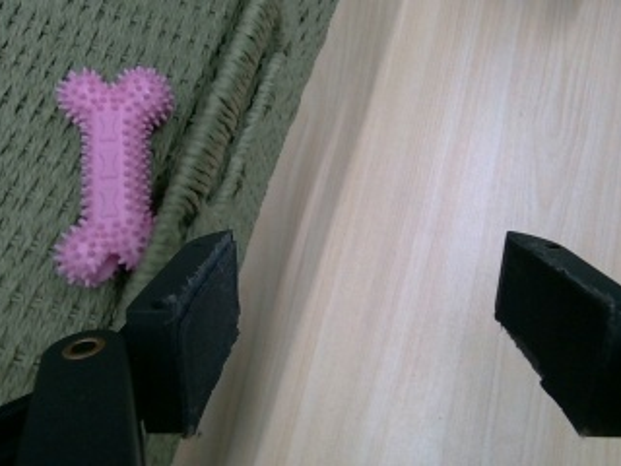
distant one of pixel column 179, row 237, pixel column 361, row 99: Pixel column 361, row 99
distant one of pixel column 181, row 414, pixel column 264, row 280: Pixel column 264, row 280
distant one of pixel column 111, row 148, pixel column 278, row 167: Pixel column 278, row 167
